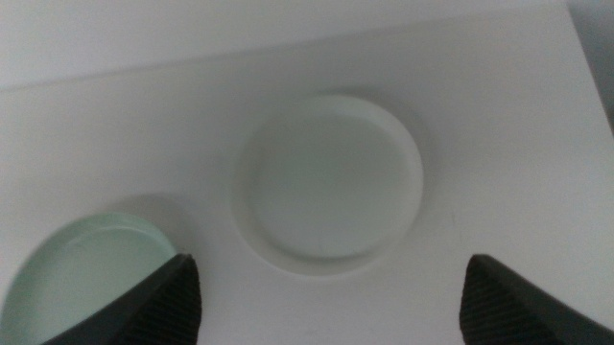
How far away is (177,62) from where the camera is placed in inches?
21.23

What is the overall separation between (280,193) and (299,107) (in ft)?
0.319

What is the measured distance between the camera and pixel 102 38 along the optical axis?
0.498 m

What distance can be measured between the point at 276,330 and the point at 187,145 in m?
0.225

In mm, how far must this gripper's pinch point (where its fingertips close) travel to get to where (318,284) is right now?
281

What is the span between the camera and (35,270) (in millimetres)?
442

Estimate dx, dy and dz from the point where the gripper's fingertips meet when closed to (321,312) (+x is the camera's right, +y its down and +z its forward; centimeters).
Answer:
(1.1, 8.9, 26.2)

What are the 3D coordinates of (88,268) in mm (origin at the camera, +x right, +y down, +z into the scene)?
(-215, 95, 441)

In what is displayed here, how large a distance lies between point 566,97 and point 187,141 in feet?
1.282

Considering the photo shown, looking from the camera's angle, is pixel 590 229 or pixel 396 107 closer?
pixel 590 229

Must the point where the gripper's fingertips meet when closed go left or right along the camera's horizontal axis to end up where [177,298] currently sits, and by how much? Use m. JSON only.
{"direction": "left", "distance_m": 0.036}

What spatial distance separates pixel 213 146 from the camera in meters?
0.477

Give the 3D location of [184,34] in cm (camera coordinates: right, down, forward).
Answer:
(-13.3, -16.0, 49.8)

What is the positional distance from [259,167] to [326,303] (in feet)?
0.505

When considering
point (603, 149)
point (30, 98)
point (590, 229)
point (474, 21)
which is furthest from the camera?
point (30, 98)

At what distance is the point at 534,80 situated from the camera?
0.433 m

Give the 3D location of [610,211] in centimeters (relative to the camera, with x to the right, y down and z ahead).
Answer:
(26.4, 3.1, 37.0)

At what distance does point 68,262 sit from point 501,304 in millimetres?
456

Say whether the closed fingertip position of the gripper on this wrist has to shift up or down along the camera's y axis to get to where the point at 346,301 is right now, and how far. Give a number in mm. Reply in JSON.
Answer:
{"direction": "down", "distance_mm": 79}

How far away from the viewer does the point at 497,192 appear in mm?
395

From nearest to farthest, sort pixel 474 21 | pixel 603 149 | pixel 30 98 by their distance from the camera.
pixel 603 149
pixel 474 21
pixel 30 98

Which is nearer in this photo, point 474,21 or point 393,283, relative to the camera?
point 393,283

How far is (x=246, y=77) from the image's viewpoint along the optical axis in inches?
20.08

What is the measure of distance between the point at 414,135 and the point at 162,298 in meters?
0.376

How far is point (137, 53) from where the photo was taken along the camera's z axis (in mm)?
523

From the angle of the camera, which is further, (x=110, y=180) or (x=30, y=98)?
(x=30, y=98)

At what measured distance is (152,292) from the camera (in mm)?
93
